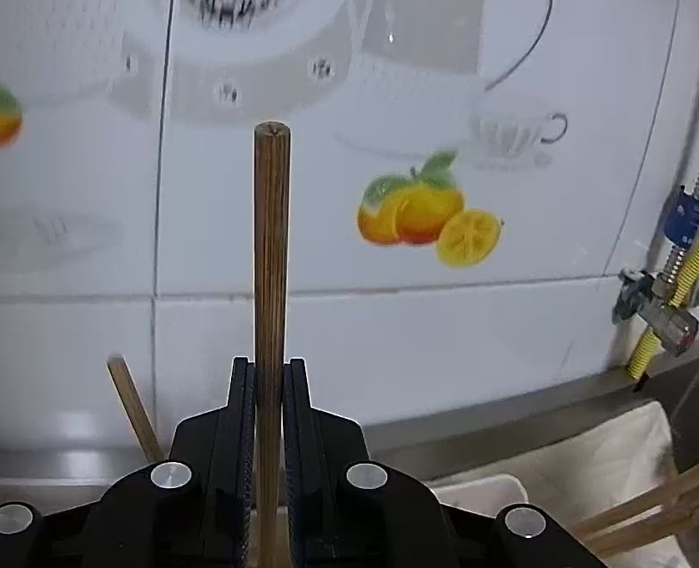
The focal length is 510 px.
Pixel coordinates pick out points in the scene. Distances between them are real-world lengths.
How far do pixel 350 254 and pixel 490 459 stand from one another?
0.24m

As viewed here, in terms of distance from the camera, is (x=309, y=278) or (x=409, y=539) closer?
(x=409, y=539)

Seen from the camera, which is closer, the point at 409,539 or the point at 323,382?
the point at 409,539

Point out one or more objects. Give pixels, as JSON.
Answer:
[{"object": "light wooden chopstick", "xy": [269, 240]}]

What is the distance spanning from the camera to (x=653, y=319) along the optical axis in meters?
0.38

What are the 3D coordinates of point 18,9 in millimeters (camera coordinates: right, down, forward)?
(-124, -106, 146)

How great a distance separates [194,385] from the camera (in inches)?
10.89

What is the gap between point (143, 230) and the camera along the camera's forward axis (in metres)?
0.22

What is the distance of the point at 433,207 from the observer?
27.4 centimetres

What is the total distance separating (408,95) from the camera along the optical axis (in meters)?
0.23

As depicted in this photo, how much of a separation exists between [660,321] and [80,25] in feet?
1.44

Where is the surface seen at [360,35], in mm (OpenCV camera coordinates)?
(8, -109, 209)

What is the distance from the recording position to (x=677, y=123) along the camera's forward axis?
1.080 feet

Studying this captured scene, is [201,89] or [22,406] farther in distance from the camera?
[22,406]

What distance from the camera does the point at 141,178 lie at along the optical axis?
205 millimetres

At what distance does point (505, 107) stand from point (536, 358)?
0.21 m

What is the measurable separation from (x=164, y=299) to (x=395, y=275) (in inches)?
4.98

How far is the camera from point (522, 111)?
26.5 centimetres
